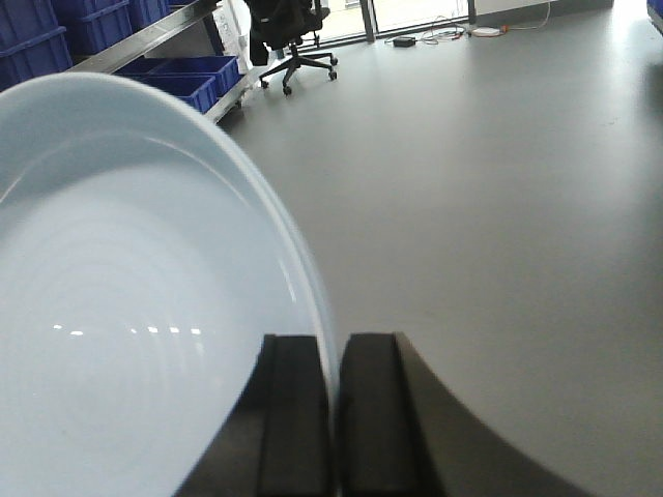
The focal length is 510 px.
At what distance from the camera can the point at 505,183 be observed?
2004 millimetres

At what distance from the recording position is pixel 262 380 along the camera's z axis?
0.323 feet

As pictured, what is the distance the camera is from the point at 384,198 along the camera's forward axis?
214.1 cm

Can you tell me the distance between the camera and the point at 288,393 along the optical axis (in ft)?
0.31

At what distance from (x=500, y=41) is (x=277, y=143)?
5.648 ft

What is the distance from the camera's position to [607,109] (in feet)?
7.55

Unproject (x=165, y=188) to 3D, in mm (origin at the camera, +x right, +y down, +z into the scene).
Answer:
(-48, -13, 152)

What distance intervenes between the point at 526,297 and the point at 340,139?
1549mm

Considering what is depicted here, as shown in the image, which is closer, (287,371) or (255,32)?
(287,371)

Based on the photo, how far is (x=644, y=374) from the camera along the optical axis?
118.6cm

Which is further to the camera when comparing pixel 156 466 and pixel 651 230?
pixel 651 230

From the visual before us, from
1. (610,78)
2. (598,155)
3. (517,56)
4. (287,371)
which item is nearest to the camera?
(287,371)

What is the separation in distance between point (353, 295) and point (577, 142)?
1.20 m

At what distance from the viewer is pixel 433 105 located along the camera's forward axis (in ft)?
9.35

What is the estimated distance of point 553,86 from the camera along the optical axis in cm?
265.9

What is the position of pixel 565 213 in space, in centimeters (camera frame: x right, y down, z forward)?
(80.4, -6.0, 175.2)

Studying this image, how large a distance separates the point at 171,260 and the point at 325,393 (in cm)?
7.6
